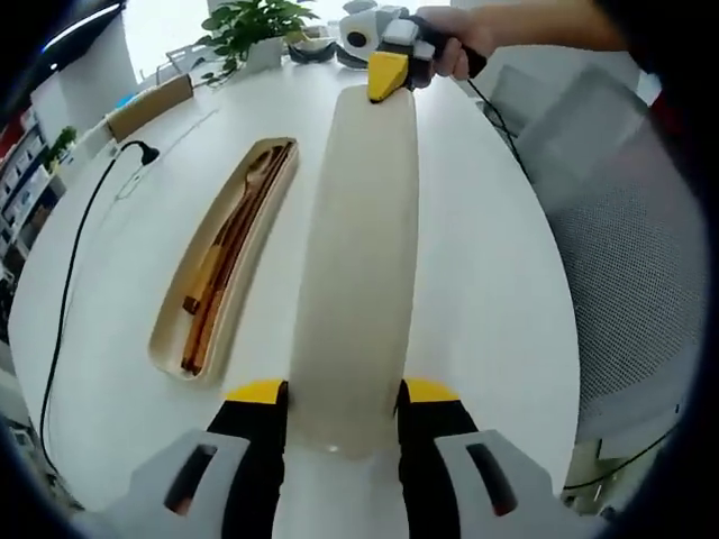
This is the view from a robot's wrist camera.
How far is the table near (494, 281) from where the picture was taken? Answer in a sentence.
The table near (494, 281) appears at a camera distance of 7 in.
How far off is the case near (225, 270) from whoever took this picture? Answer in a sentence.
The camera is separated from the case near (225, 270) by 6 in.
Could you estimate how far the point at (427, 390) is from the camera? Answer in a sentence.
The photo places the point at (427, 390) at a depth of 4 in.
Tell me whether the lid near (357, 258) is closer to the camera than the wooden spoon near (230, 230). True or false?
True.
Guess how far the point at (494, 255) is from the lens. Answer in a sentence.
From where the picture was taken, the point at (494, 255) is about 7 in away.
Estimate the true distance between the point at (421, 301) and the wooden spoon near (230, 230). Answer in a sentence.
The distance separating the point at (421, 301) and the wooden spoon near (230, 230) is roughly 6 in.
